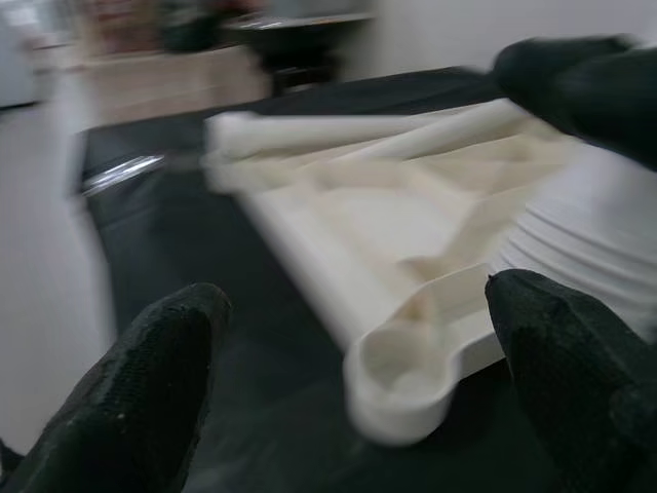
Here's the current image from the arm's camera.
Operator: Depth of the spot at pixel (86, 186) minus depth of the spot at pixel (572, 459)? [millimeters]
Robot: 473 mm.
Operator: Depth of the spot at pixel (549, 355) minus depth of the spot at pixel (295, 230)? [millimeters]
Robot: -317 mm.
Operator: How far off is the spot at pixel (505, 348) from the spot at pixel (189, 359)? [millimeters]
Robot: 66 mm.
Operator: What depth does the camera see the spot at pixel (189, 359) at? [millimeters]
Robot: 78 mm.
